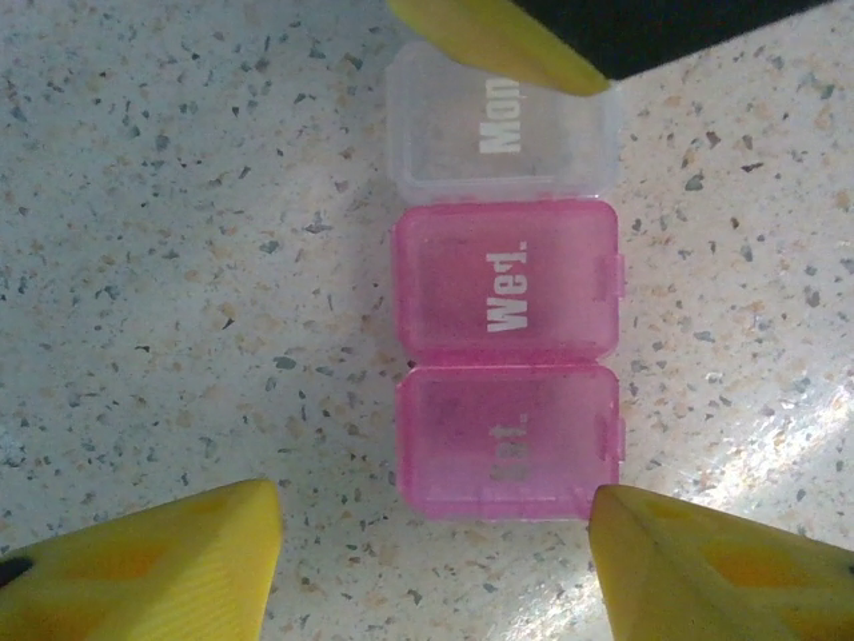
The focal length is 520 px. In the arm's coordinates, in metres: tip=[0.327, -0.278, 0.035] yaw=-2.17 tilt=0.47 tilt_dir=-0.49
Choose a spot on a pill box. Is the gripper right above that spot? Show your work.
Pill box: at (507, 287)
Going straight down, the gripper lands at: (436, 499)
Error right in the image ≈ 0.013 m
Error up in the image ≈ 0.040 m
Image right, in the arm's axes = (cos(yaw), sin(yaw)) = (cos(-2.17), sin(-2.17)) = (-0.564, -0.826)
Image up, in the arm's axes = (-sin(yaw), cos(yaw)) = (0.826, -0.564)
Move = error right × image right + error up × image up = 0.013 × (-0.564, -0.826) + 0.040 × (0.826, -0.564) = (0.026, -0.033) m
Target = tip + move = (0.327, -0.278) + (0.026, -0.033) = (0.353, -0.311) m
Length of the move = √(0.026² + (-0.033)²) = 0.042 m
Lined up (within 0.02 m)? 0.042 ≥ 0.02, so no
